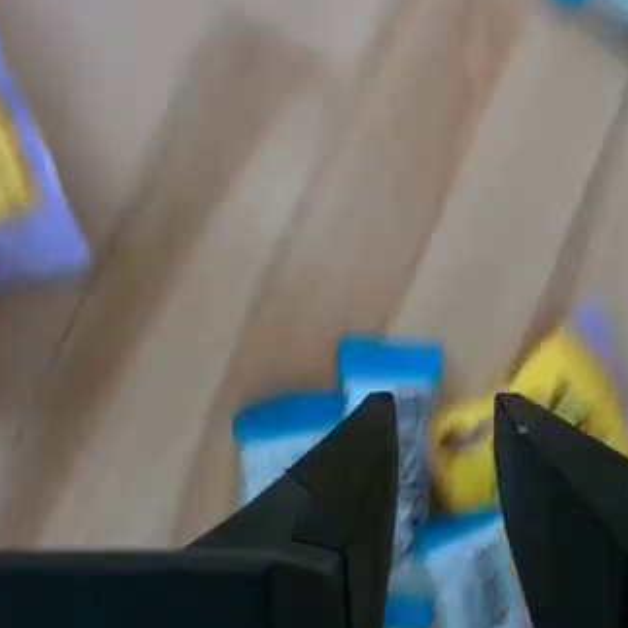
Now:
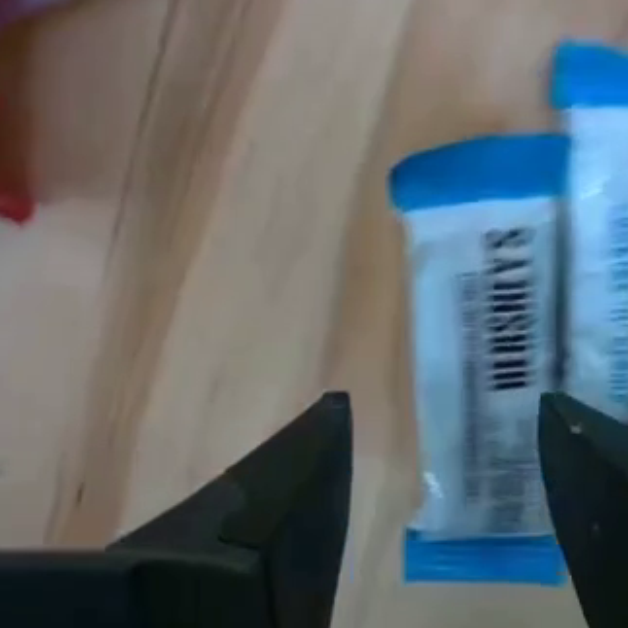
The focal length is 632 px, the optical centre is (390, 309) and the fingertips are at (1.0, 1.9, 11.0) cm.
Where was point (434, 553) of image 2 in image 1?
out of view
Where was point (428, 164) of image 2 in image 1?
[259, 410]
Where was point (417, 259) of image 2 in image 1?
[247, 473]
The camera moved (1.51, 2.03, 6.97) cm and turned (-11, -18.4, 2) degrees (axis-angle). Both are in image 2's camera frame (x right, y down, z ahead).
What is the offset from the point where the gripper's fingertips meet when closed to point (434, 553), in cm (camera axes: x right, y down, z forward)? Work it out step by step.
Match in image 1: out of view, so can't triangulate
Depth ≈ 13.3 cm
Right of the camera = (x − centre x) × depth ÷ focal length = (434 − 390) × 13.3 ÷ 632 = 0.9 cm
Down from the camera = (y − centre y) × depth ÷ focal length = (553 − 309) × 13.3 ÷ 632 = 5.1 cm
From the fingertips = (right, down, depth) − fingertips = (0.9, 5.1, 13.3) − (1.0, 1.9, 11.0) = (-0.1, 3.2, 2.3) cm
Would the fingertips close on that exact spot? no
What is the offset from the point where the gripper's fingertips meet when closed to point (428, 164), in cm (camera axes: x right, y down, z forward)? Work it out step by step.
Match in image 1: (259, 410)
Lens distortion: small
With the camera's turn undone = (259, 410) rotated by (11, 18.4, -2) degrees = (466, 287)
Disparity in y = 287 − 164 = 123 px
Pixels from centre = 287 − 309 = -22 px
Depth = (focal length × move down − pixels from centre × move ahead) ÷ disparity = (632 × 2.03 − (-22) × 6.97) ÷ 123 = (1282.96 − (-153.34)) ÷ 123 = 1436.3 ÷ 123 = 11.7 cm
Right of the camera = (x − centre x) × depth ÷ focal length = (428 − 390) × 11.7 ÷ 632 = 0.7 cm
Down from the camera = (y − centre y) × depth ÷ focal length = (164 − 309) × 11.7 ÷ 632 = -2.7 cm
From the fingertips = (right, down, depth) − fingertips = (0.7, -2.7, 11.7) − (1.0, 1.9, 11.0) = (-0.3, -4.6, 0.7) cm
Would the fingertips close on that exact spot? no
